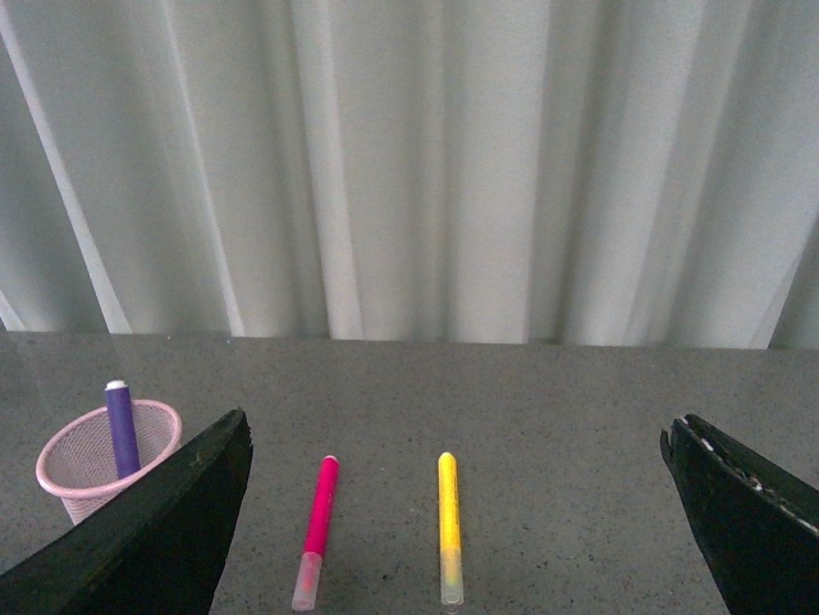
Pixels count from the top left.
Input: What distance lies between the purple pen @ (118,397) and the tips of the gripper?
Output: The purple pen @ (118,397) is 0.344 metres away.
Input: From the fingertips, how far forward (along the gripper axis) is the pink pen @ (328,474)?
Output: Around 0.234 metres forward.
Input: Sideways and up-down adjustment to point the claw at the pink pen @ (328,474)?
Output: 0.079 metres to the left and 0.270 metres down in the end effector's frame.
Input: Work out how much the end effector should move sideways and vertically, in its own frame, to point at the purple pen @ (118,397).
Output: Aligning the claw with the purple pen @ (118,397) in gripper coordinates takes 0.218 metres to the left and 0.165 metres down.
